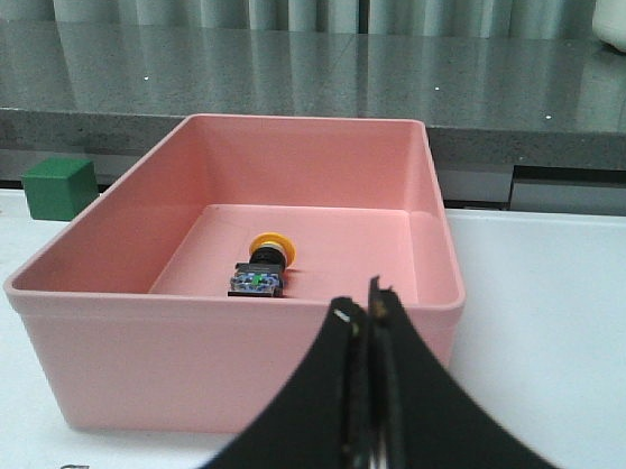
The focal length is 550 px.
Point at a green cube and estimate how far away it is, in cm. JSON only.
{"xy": [61, 185], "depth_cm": 54.7}
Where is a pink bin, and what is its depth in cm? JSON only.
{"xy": [143, 342], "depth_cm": 29.2}
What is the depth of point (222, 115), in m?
0.563
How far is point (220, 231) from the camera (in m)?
0.541
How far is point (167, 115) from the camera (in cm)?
58.5
